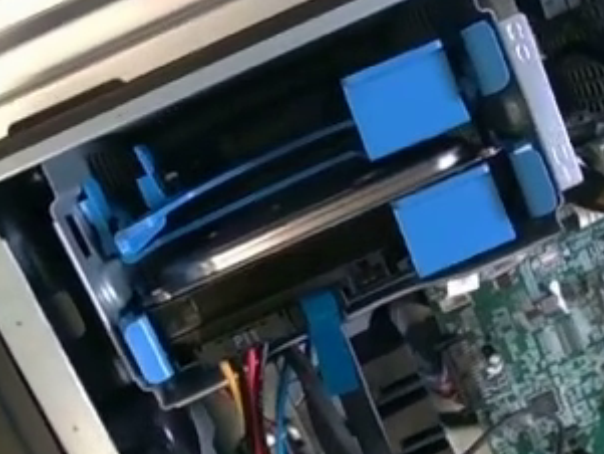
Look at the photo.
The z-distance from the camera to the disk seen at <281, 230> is 8.0 inches.
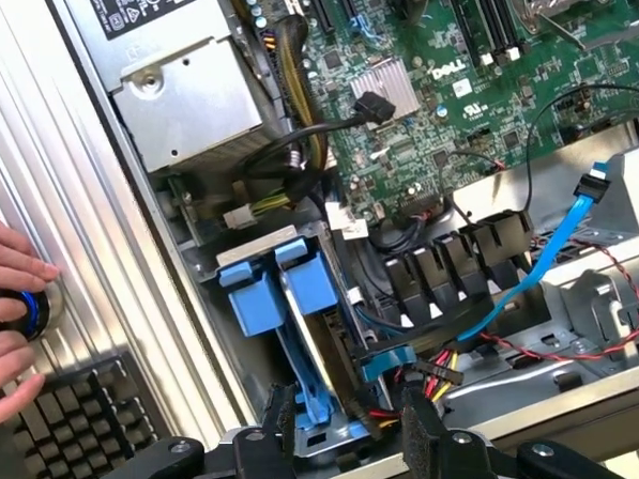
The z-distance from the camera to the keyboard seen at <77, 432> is 14.6 inches.
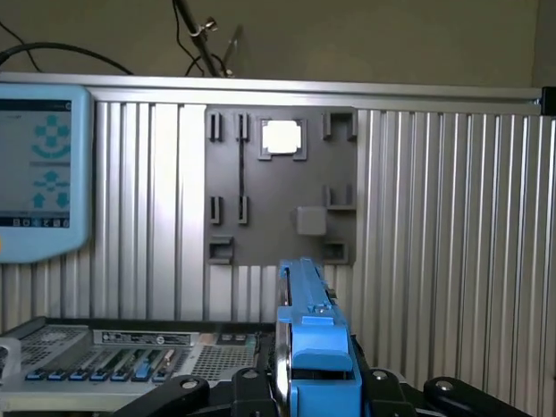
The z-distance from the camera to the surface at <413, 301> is 19.3 inches.
